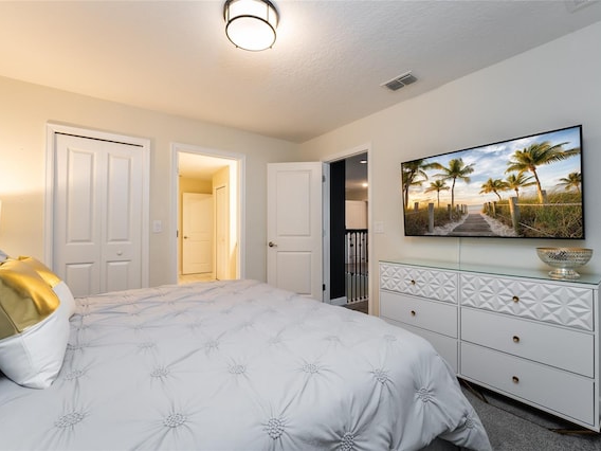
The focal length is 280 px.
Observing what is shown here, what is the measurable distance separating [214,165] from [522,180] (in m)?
5.14

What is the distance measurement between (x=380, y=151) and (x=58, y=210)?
3.44 meters

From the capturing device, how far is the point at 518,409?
189cm

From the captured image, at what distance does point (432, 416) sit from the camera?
1088mm

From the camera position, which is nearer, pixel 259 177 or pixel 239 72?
pixel 239 72

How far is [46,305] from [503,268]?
276cm

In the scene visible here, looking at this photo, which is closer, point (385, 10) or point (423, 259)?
point (385, 10)

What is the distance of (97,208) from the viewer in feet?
9.91

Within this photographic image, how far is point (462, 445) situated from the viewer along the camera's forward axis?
119 cm

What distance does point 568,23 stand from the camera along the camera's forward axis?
1.89 metres

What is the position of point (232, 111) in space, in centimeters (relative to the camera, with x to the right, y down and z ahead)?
(-79, -133, 332)

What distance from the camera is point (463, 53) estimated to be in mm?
2206

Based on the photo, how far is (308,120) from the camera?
359cm

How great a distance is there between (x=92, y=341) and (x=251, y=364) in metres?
0.72

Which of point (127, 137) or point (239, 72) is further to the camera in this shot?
point (127, 137)

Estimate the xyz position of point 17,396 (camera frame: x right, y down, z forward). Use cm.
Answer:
(-81, 49, 82)

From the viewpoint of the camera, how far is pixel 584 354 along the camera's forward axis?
161cm

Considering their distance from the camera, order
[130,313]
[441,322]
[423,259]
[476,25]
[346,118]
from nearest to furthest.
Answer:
[130,313]
[476,25]
[441,322]
[423,259]
[346,118]

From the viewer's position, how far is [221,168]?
19.8 feet

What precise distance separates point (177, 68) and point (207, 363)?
7.97ft

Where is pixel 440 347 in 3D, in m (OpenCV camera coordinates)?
(1.13, 0.98, 2.27)

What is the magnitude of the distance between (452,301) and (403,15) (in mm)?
2046

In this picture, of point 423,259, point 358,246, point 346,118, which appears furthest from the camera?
point 358,246
